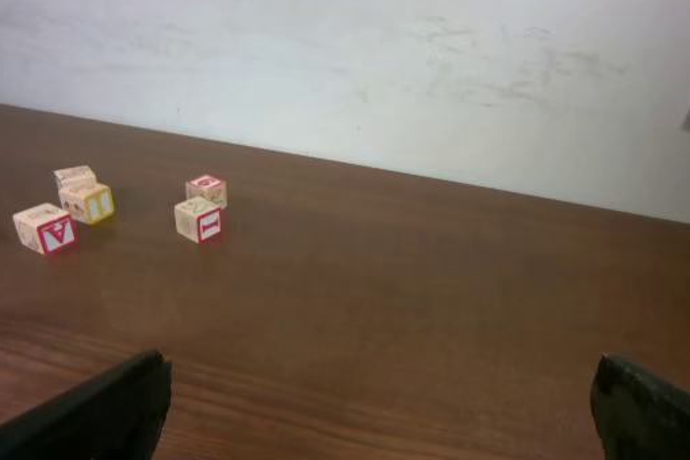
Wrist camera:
the angled tan block @ (198, 211) lateral offset from jaws (cm) = left: 17.1
the yellow-sided cube @ (87, 198) side relative to gripper (left/right) = left
axial distance tip to the yellow-sided cube @ (87, 198) (cm) = 30.3
